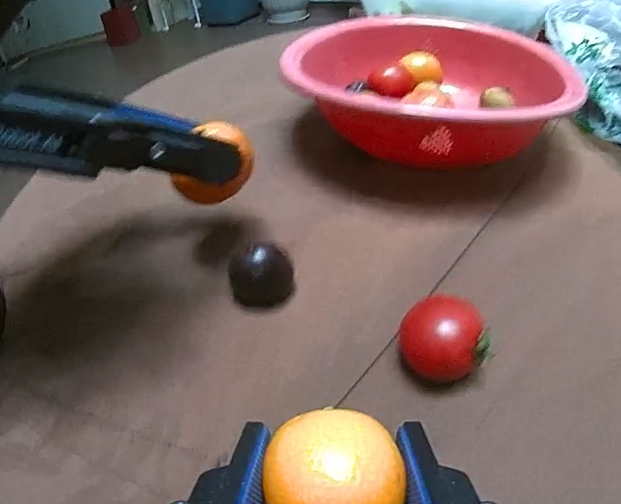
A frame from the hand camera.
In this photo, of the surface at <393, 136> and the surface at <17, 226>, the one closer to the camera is the surface at <393, 136>.
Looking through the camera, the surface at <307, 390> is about 15.7 centimeters away.
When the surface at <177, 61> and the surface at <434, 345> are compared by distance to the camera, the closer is the surface at <434, 345>.
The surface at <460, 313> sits 14.4 centimeters from the camera.
